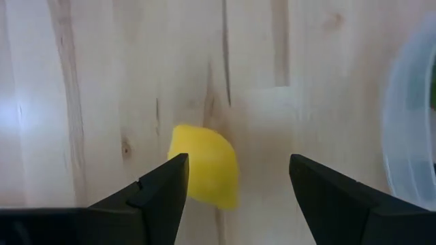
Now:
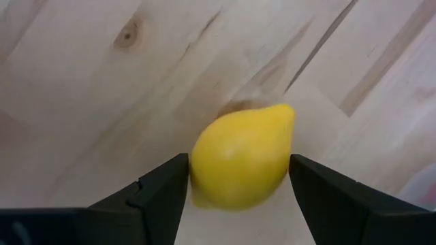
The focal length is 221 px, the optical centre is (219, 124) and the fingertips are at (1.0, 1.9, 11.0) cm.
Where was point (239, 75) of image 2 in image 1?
[195, 121]
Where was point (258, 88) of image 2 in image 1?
[212, 118]
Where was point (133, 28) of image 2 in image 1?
[126, 144]
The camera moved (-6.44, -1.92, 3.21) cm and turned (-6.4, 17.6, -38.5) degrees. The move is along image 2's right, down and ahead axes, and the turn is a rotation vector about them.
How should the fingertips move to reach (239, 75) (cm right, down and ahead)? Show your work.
Match in image 1: (195, 121)
Lens distortion: small
Corrected for the turn = (195, 121) rotated by (6.4, -17.6, 38.5) degrees = (143, 58)
Shift in x = 143 - 239 = -96 px
Pixels from centre = 143 - 219 = -76 px
Depth = (focal length * move right - pixels from centre * move ahead) / shift = (221 * (-6.44) - (-76) * 3.21) / (-96) = (-1423.24 - (-243.96)) / (-96) = -1179.28 / (-96) = 12.3 cm
Right of the camera = (x - centre x) * depth / focal length = (239 - 219) * 12.3 / 221 = 1.1 cm
Down from the camera = (y - centre y) * depth / focal length = (75 - 124) * 12.3 / 221 = -2.7 cm
From the fingertips = (right, down, depth) - fingertips = (1.1, -2.7, 12.3) - (1.0, 1.9, 11.0) = (0.1, -4.6, 1.3) cm
Would the fingertips close on that exact spot? no
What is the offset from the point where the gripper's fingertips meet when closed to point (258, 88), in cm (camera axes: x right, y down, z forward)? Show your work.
Match in image 1: (212, 118)
Lens distortion: small
Corrected for the turn = (212, 118) rotated by (6.4, -17.6, 38.5) degrees = (160, 67)
Shift in x = 160 - 258 = -98 px
Pixels from centre = 160 - 219 = -59 px
Depth = (focal length * move right - pixels from centre * move ahead) / shift = (221 * (-6.44) - (-59) * 3.21) / (-98) = (-1423.24 - (-189.39)) / (-98) = -1233.85 / (-98) = 12.6 cm
Right of the camera = (x - centre x) * depth / focal length = (258 - 219) * 12.6 / 221 = 2.2 cm
Down from the camera = (y - centre y) * depth / focal length = (88 - 124) * 12.6 / 221 = -2.1 cm
From the fingertips = (right, down, depth) - fingertips = (2.2, -2.1, 12.6) - (1.0, 1.9, 11.0) = (1.2, -4.0, 1.6) cm
Would the fingertips close on that exact spot? no
